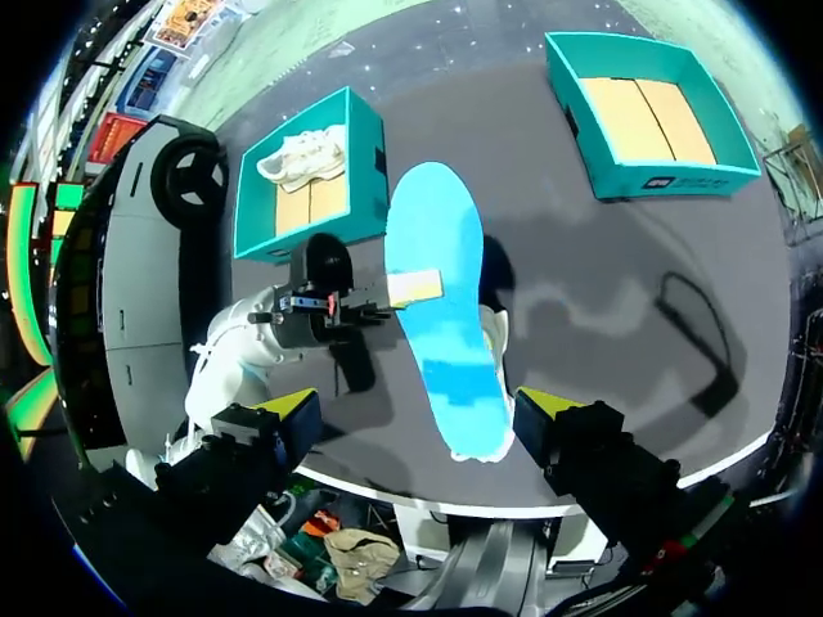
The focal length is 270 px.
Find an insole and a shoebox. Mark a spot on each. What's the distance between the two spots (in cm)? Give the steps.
Insole: at (432, 228), depth ≈ 21.8 cm
Shoebox: at (350, 202), depth ≈ 40.8 cm
Gap across the image ≈ 15.2 cm
Depth gap = 40.8 − 21.8 = 19.0 cm
Straight-line distance = √(gap across the image² + depth gap²) = √(15.2² + 19.0²) = 24.3 cm
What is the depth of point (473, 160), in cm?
46.6
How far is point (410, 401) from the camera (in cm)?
52.3
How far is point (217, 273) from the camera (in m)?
2.087
